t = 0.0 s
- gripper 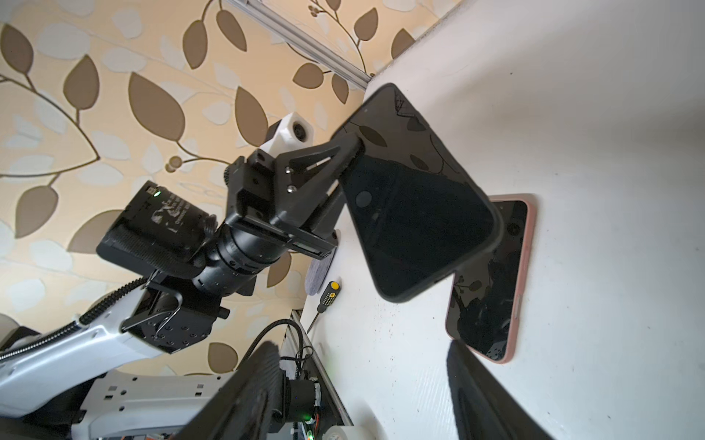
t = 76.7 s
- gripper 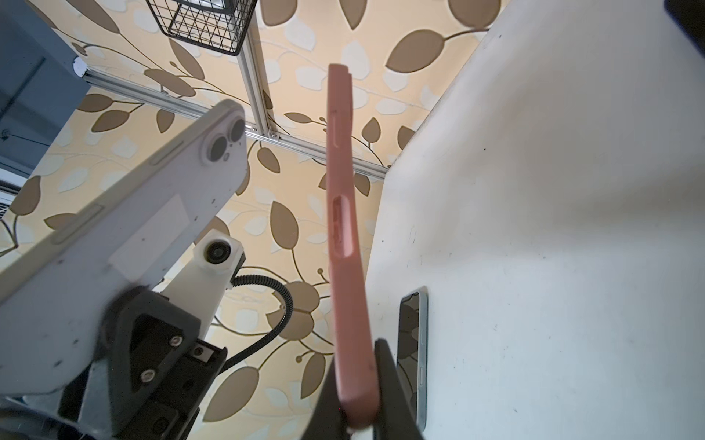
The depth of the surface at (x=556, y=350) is 6 inches.
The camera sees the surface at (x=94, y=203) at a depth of 4 inches.
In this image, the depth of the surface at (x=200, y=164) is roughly 6 inches.
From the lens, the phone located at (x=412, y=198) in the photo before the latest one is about 6 inches away.
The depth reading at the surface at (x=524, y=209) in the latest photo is 8 inches.
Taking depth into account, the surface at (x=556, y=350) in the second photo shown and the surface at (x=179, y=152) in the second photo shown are 10 inches apart.
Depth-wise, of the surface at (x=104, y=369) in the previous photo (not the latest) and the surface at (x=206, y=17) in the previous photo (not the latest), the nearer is the surface at (x=104, y=369) in the previous photo (not the latest).
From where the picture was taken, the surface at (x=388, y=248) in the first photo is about 6 inches away.
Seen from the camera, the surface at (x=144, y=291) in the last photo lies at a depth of 5 inches.
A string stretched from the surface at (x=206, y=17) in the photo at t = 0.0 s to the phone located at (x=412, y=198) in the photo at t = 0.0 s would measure 31 inches.
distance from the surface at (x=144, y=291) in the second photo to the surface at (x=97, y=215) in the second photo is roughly 2 inches
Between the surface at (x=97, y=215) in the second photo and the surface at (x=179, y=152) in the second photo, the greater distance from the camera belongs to the surface at (x=179, y=152) in the second photo.
